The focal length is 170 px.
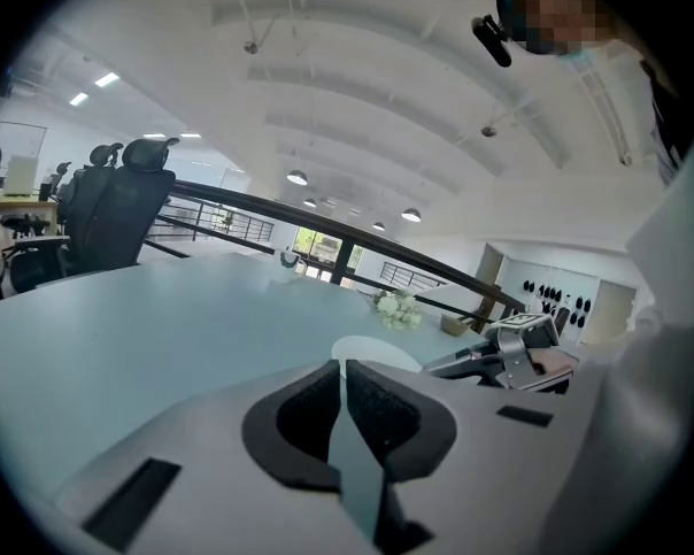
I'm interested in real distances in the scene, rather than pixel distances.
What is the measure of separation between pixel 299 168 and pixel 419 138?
12.841ft

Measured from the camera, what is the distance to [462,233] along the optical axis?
12.917ft

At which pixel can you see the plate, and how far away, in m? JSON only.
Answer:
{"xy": [372, 353], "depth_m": 0.285}

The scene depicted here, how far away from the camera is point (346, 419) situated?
145 millimetres

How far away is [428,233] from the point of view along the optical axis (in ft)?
17.412

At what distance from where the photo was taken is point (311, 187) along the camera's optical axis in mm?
6023

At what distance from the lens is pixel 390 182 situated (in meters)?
4.762

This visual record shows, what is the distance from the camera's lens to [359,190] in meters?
5.748

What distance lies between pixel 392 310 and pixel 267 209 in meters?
0.706

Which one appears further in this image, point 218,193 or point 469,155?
point 469,155

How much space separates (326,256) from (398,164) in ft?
15.139

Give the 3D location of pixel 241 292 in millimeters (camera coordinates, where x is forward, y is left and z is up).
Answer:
(332, 223, -32)

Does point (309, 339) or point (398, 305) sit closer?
point (309, 339)

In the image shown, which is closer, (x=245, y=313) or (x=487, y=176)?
(x=245, y=313)

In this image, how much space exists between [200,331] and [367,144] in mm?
4780

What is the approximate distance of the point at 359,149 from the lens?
3.836 meters

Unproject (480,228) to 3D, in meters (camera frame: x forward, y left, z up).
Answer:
(3.388, -3.081, 1.135)

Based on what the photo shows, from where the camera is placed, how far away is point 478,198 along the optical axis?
346.7cm
